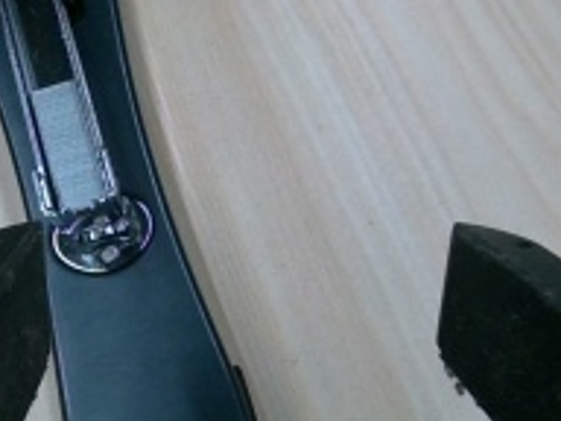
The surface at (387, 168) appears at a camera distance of 0.202 m.
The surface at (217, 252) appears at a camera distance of 0.189 m.
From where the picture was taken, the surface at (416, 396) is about 0.183 m away.
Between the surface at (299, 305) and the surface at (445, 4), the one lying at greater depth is the surface at (445, 4).
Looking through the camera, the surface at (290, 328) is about 0.185 m away.
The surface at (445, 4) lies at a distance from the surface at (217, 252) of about 0.113 m.
